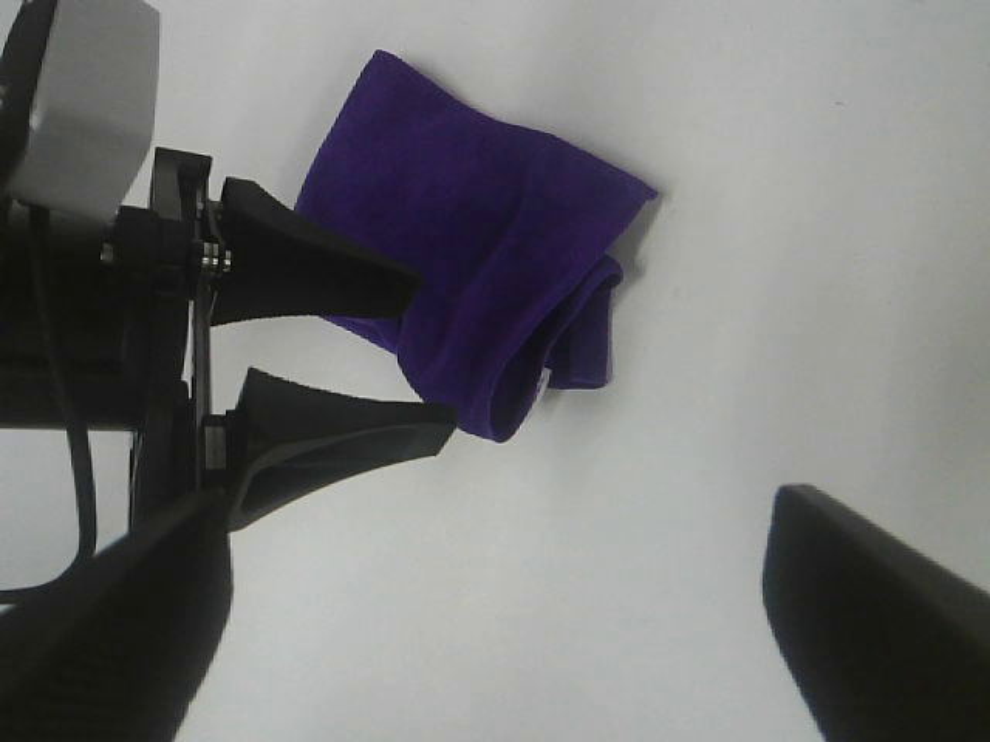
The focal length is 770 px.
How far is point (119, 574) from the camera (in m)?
0.091
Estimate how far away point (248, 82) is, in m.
0.433
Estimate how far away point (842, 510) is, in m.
0.108
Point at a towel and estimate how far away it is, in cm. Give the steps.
Location: (481, 263)
Opposite edges: (304, 182), (610, 334)
Size in the image = √((610 − 304)² + (334 − 182)²) = 342 px
Actual size ≈ 18.3 cm
Depth = focal length × actual size ÷ size in the image = 770 × 18.3 ÷ 342 = 41.2 cm
